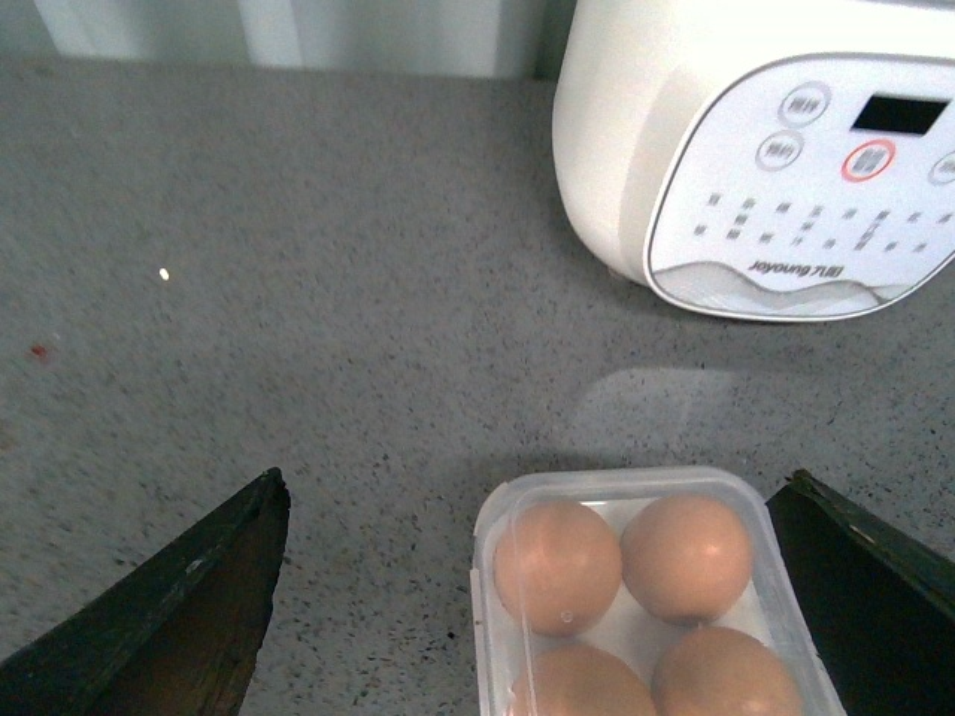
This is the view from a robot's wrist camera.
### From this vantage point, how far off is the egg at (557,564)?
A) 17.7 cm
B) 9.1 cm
A

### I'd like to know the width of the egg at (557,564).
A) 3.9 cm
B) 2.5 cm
A

